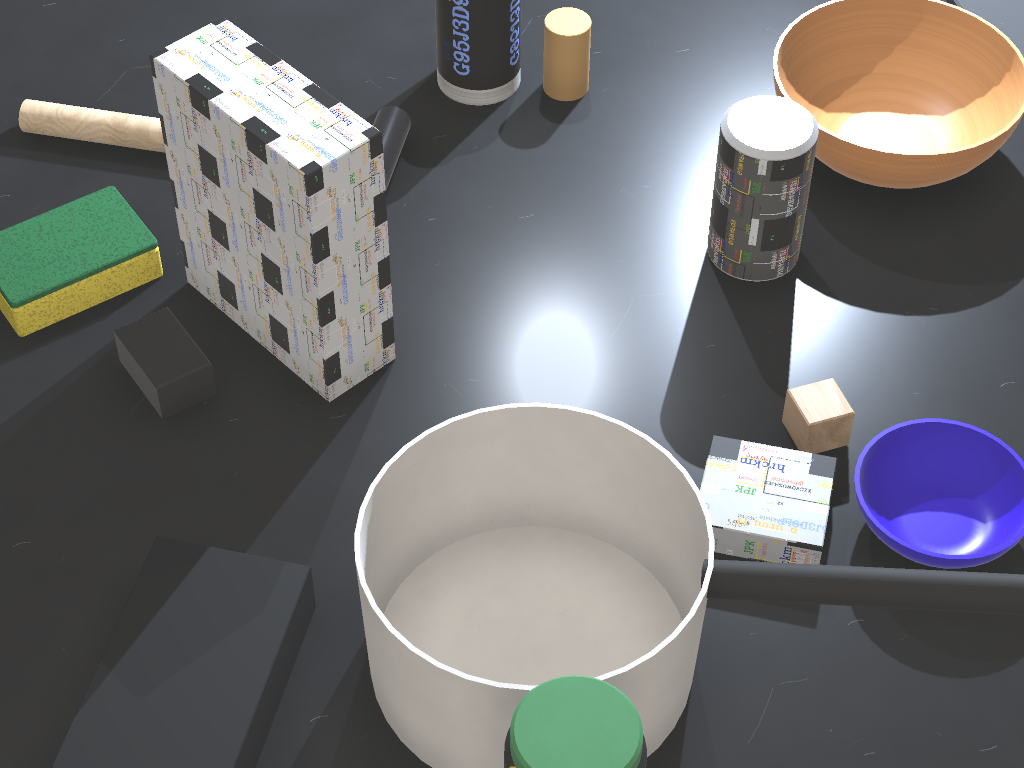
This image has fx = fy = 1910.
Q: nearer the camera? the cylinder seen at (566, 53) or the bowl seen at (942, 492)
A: bowl
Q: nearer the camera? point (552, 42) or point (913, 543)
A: point (913, 543)
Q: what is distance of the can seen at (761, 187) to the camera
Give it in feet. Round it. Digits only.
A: 4
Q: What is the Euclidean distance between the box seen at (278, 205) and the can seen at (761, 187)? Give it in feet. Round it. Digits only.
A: 1
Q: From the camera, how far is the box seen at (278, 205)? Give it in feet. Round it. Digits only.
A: 4
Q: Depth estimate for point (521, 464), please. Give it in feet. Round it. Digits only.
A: 4
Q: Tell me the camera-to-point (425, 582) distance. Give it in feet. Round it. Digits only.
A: 4
